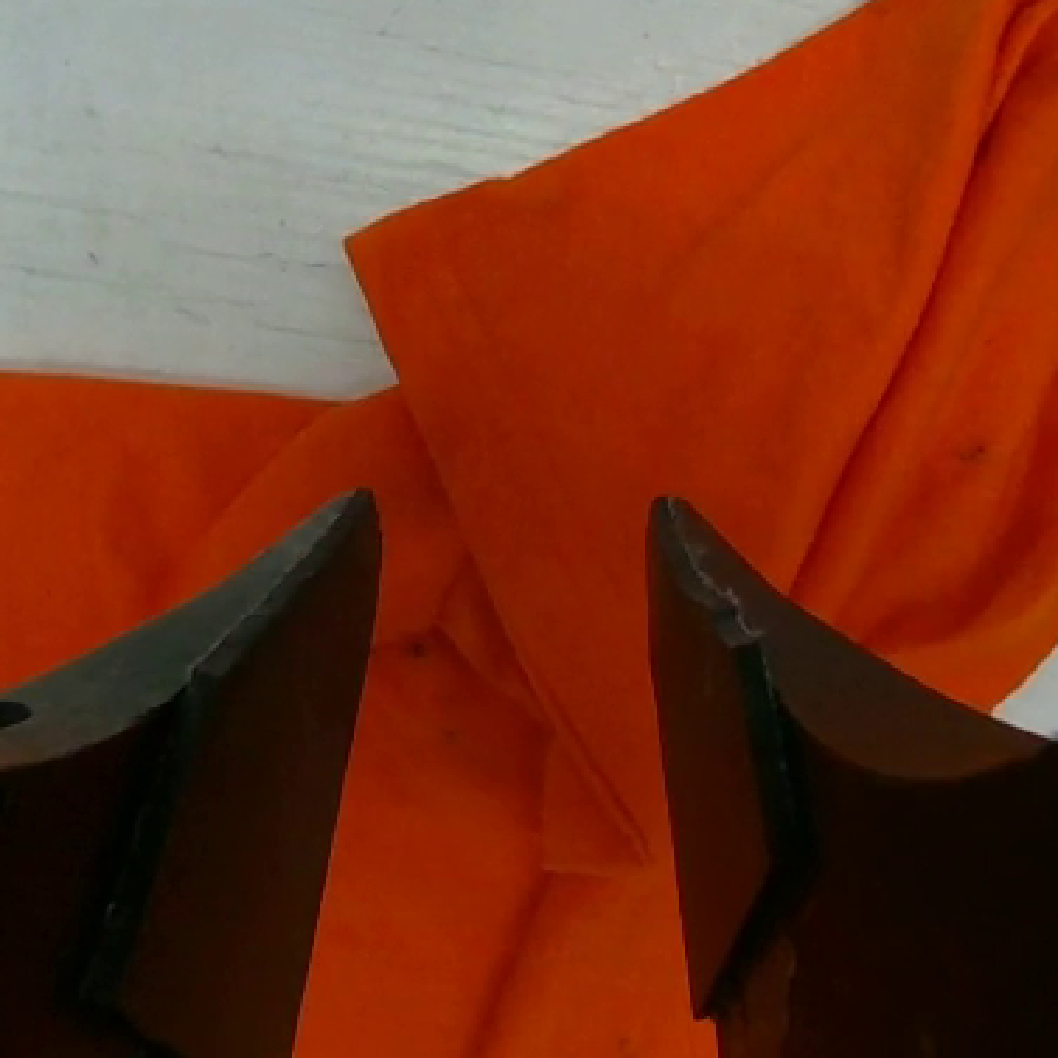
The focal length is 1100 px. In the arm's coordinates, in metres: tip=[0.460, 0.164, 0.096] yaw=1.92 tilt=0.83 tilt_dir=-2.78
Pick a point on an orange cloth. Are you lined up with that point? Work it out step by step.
Orange cloth: pixel (815, 301)
Where the gripper would land if lowered vertically: (526, 471)
Error right in the image ~ 0.052 m
Error up in the image ~ 0.032 m
Image right, in the arm's axes = (cos(yaw), sin(yaw)) = (cos(1.92), sin(1.92)) = (-0.342, 0.940)
Image up, in the arm's axes = (-sin(yaw), cos(yaw)) = (-0.940, -0.342)
Move = error right * image right + error up * image up = 0.052 * (-0.342, 0.940) + 0.032 * (-0.940, -0.342) = (-0.048, 0.038) m
Target = tip + move = (0.460, 0.164) + (-0.048, 0.038) = (0.412, 0.202) m
Length of the move = sqrt((-0.048)**2 + 0.038**2) = 0.061 m
Lined up (within 0.02 m)? 0.061 >= 0.02, so no
